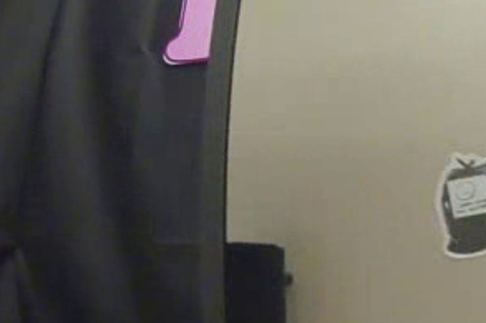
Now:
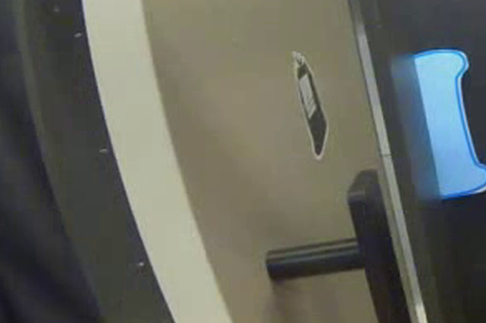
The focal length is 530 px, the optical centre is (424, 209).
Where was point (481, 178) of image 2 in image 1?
out of view
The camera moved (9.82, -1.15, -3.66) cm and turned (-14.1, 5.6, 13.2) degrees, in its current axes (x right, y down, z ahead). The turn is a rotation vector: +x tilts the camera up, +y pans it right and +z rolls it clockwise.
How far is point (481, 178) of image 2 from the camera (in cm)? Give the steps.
In image 1: out of view, so can't triangulate
Depth ≈ 96.7 cm
